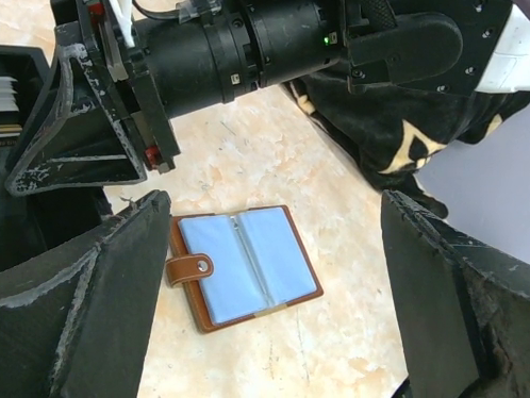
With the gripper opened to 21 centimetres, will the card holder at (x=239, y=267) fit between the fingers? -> yes
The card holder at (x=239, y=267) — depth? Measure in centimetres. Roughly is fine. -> around 42 centimetres
